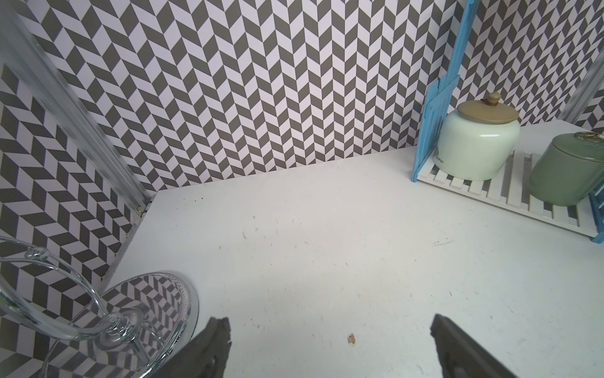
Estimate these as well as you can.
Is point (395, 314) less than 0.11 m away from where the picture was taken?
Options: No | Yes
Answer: No
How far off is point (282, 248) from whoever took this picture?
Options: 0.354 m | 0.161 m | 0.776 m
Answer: 0.354 m
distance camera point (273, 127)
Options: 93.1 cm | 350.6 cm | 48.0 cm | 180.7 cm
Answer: 48.0 cm
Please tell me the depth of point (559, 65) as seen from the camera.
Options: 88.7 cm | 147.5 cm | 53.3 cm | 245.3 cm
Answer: 53.3 cm
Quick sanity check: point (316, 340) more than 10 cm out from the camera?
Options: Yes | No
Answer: Yes
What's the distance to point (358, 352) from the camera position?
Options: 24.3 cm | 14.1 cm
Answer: 24.3 cm
